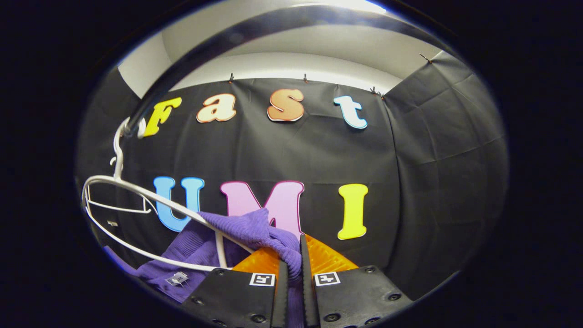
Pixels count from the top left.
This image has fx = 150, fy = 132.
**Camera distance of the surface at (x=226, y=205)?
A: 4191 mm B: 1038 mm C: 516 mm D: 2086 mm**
C

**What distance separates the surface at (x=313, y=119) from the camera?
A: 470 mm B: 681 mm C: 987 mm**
B

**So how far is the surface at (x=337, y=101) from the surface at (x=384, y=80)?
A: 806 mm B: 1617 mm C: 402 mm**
B

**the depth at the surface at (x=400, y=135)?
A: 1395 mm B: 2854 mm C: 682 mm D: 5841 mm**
C

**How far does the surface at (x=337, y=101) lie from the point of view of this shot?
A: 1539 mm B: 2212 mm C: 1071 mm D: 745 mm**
D

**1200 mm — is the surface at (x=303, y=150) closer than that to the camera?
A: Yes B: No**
A

